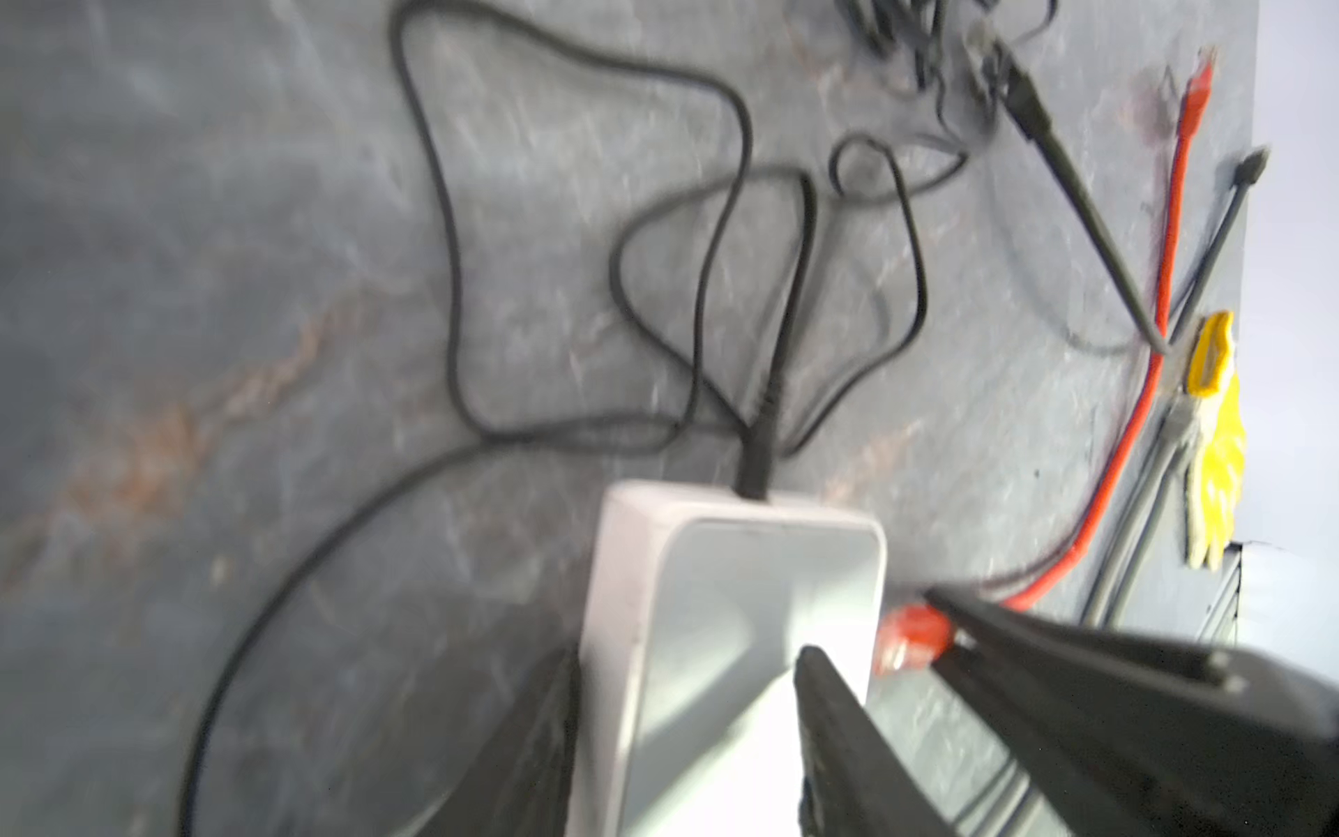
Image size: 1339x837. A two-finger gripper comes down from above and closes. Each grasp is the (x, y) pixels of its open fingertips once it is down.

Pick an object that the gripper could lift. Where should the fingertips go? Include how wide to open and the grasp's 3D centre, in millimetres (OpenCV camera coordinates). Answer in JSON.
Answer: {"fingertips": [[704, 404], [796, 455]], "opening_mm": 33, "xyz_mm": [19, 5, 119]}

